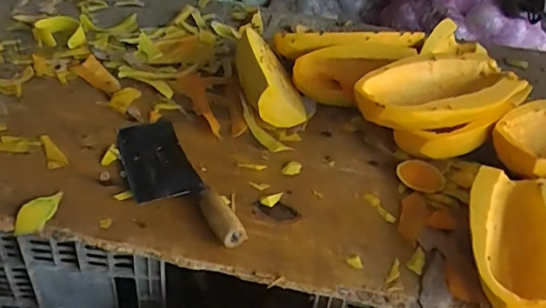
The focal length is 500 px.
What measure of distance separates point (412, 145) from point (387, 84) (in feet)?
0.299

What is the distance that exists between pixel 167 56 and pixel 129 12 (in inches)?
5.89

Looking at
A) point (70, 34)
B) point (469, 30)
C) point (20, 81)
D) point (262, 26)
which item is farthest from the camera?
point (469, 30)

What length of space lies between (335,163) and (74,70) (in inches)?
16.00

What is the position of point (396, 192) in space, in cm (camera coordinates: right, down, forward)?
(15.9, 5.0, 64.9)

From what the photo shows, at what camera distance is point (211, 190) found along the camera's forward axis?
0.573 metres

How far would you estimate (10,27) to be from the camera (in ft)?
2.559

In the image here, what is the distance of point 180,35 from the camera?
2.764 feet

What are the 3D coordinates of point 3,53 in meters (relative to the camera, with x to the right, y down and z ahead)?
(-0.404, -0.151, 0.756)

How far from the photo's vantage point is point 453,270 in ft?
1.821

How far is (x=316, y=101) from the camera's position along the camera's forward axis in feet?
2.585

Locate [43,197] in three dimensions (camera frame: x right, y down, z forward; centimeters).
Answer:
(-26.1, 5.0, 57.1)

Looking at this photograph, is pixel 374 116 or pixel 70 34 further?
pixel 70 34

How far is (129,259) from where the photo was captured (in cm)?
66.1

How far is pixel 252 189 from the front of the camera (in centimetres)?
62.6

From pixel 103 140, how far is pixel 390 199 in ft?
1.233

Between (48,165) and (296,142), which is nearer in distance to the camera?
(48,165)

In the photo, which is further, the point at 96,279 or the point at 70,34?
the point at 70,34

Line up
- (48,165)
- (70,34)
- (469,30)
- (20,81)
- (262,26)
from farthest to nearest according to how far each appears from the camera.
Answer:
(469,30) > (262,26) > (70,34) > (20,81) > (48,165)

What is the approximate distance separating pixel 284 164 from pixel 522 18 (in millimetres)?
833

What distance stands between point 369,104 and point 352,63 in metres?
0.188

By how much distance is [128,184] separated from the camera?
0.601 metres

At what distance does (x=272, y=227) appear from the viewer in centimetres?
58.5
